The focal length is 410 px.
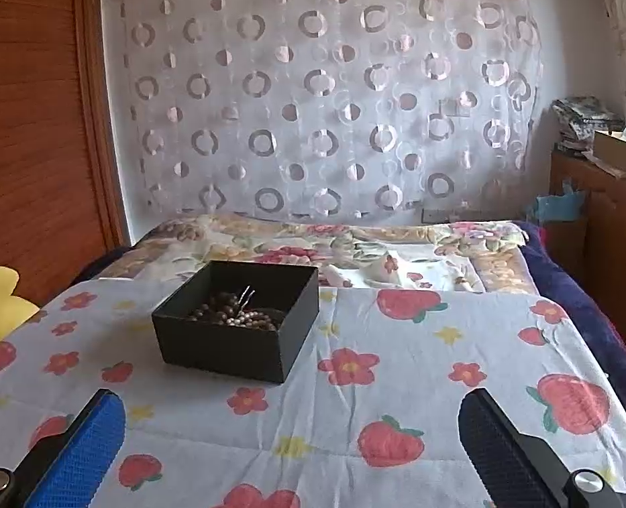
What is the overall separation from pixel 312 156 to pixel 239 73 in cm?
59.7

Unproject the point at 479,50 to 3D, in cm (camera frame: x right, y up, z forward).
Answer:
(86.4, 105.6, 182.7)

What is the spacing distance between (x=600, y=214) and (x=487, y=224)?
66.9 centimetres

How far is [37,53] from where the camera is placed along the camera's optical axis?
931 mm

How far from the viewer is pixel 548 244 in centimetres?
166.3

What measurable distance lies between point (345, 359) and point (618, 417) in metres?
0.26

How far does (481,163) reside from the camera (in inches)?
80.28

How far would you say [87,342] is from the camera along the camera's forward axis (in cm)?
41.8

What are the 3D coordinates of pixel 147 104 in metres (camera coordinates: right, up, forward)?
(-0.931, 0.865, 2.118)

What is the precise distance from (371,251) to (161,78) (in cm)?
160.1

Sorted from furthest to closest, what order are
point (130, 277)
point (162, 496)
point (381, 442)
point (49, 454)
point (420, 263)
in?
point (420, 263), point (130, 277), point (381, 442), point (162, 496), point (49, 454)

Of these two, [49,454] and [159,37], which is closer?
[49,454]

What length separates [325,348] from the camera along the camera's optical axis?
39.7 cm

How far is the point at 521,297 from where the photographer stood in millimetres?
467

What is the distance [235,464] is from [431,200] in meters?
2.08

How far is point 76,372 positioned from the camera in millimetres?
364

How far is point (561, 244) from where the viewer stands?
5.461 ft

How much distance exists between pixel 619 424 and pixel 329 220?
2062 millimetres

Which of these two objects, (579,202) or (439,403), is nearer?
(439,403)

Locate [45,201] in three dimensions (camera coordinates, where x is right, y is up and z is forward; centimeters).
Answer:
(-79.5, 17.0, 104.3)

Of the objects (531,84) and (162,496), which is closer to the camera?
(162,496)

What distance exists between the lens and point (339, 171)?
2.18 meters

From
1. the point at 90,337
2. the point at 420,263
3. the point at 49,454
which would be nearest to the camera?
the point at 49,454
